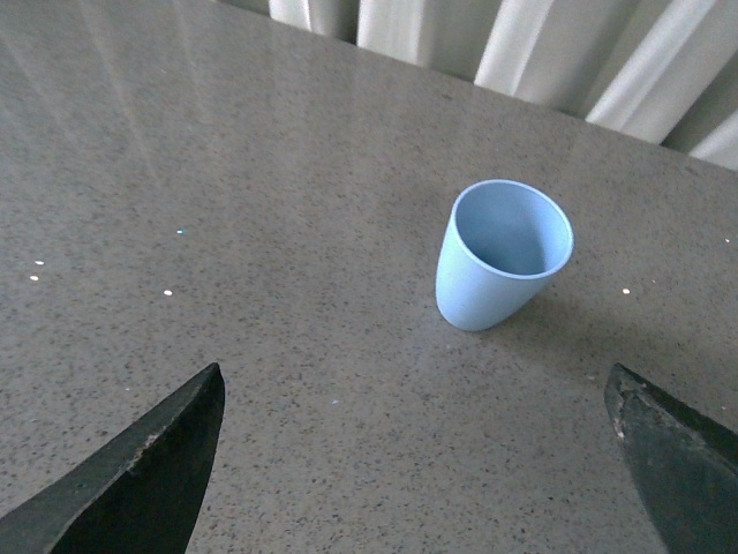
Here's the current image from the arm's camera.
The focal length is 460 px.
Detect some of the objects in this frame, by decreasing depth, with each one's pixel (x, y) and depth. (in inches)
- white curtain: [664, 72]; 17.3 in
- light blue cup: [504, 241]; 13.5 in

